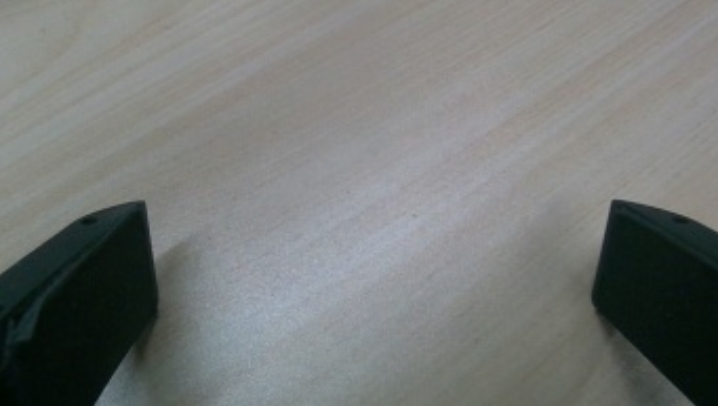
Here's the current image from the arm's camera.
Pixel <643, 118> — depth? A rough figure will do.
approx. 13 centimeters

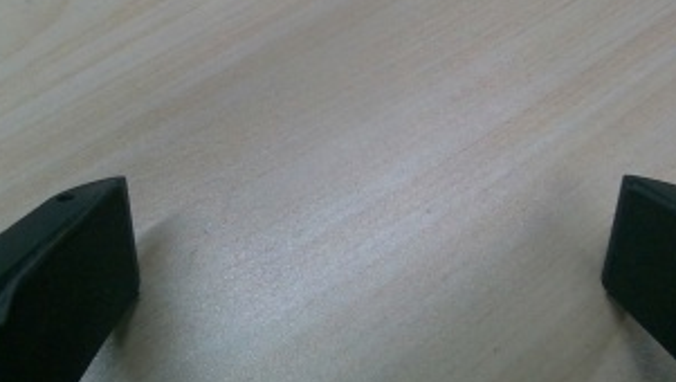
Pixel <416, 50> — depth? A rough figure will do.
approx. 13 centimeters

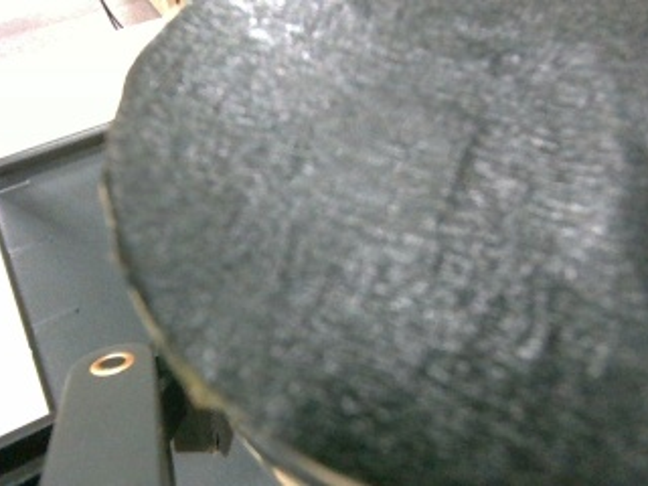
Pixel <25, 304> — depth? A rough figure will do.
approx. 18 centimeters

